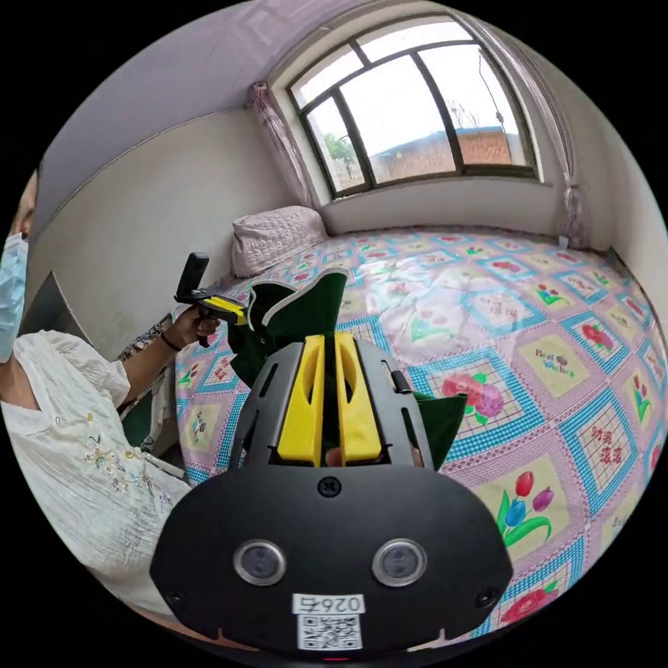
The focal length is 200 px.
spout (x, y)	not found
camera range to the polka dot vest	polka dot vest not visible
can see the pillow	true
